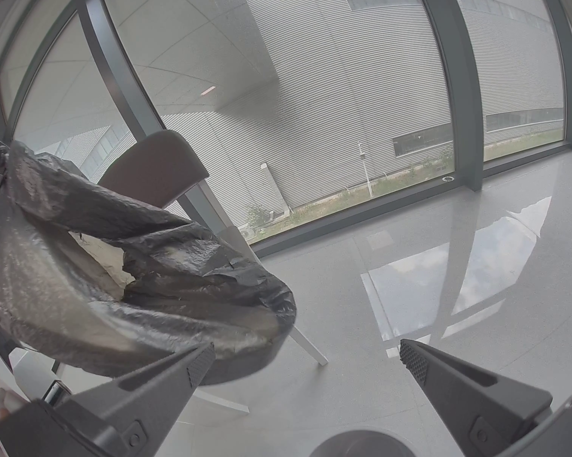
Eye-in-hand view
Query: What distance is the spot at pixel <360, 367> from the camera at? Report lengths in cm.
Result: 48.0cm.
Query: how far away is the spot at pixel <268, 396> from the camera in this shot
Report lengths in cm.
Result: 51.8cm.
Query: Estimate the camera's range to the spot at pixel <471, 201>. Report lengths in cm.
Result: 76.2cm.
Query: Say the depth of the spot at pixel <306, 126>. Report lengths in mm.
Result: 874mm.
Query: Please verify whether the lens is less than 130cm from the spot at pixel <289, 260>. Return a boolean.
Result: True
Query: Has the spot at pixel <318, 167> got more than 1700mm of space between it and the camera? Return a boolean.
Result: False
